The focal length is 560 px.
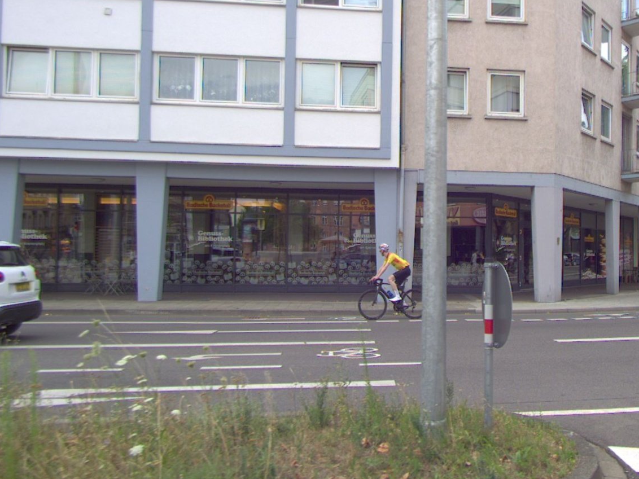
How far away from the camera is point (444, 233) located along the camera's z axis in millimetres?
3753

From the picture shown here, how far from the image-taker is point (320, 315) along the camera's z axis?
1276cm

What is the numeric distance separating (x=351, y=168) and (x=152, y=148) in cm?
544

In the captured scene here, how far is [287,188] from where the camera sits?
19182 millimetres

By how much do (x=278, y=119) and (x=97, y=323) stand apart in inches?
282

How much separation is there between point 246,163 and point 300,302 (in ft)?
13.9

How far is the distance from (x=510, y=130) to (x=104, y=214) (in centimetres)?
1519

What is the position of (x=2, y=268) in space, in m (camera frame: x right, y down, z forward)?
(-4.65, 0.41, 9.17)

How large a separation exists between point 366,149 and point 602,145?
30.3ft

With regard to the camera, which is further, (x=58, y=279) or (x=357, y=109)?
(x=357, y=109)

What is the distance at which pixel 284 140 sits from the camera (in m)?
15.8

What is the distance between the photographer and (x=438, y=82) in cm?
384

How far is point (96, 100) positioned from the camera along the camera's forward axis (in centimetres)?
1613

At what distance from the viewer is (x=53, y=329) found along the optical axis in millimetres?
10661

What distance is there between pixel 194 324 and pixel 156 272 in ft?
19.0

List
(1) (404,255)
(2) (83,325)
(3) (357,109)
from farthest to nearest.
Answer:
(3) (357,109) > (1) (404,255) > (2) (83,325)

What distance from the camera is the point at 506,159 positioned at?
15.9 metres

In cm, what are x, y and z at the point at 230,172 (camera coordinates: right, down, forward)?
(-245, -184, 1637)

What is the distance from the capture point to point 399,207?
628 inches

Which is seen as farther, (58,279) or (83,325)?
(83,325)

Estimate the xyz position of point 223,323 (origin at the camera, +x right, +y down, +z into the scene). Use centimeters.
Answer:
(-188, 162, 1169)

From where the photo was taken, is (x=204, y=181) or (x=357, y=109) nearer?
(x=357, y=109)

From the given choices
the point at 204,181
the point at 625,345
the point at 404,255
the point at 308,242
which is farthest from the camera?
the point at 308,242
